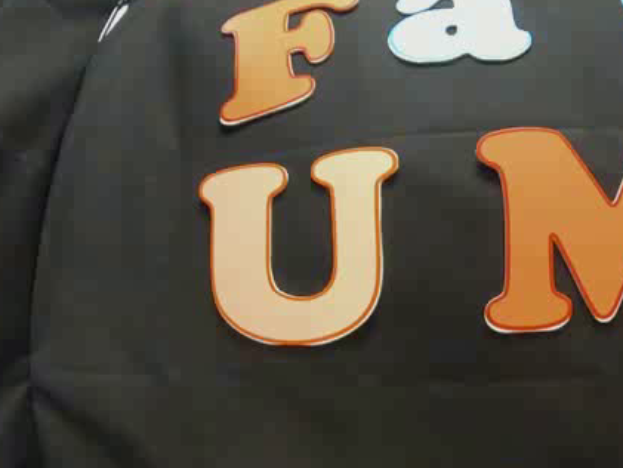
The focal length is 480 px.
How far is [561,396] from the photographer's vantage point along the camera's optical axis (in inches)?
21.27

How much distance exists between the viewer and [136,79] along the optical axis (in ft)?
2.861

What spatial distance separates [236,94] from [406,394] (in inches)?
24.89

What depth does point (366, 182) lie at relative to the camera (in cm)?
69.1

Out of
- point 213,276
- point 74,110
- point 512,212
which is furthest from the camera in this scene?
point 74,110

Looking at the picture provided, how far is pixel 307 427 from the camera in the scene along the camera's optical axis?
63.8 cm

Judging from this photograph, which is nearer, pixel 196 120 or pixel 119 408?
pixel 119 408

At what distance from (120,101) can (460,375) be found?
2.701 ft

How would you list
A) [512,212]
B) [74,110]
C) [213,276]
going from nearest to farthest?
[512,212]
[213,276]
[74,110]

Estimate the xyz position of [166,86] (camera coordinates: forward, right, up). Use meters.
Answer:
(0.863, -0.290, 0.330)

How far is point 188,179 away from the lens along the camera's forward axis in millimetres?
799

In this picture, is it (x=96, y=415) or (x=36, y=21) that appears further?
(x=36, y=21)

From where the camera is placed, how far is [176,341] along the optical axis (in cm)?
71.2

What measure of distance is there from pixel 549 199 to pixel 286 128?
0.429 metres

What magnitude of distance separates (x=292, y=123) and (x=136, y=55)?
1.415 feet

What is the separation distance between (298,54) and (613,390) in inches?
31.41

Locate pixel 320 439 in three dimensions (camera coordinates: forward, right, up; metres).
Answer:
(0.631, 0.005, -0.337)

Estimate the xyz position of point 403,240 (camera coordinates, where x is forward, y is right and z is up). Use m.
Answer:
(0.658, 0.129, -0.010)

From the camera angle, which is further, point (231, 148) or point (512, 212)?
point (231, 148)

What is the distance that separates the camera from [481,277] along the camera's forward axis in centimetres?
61.6

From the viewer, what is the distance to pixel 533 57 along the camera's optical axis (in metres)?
0.679

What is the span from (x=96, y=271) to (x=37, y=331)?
0.534ft

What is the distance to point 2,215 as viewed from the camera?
67.3 centimetres
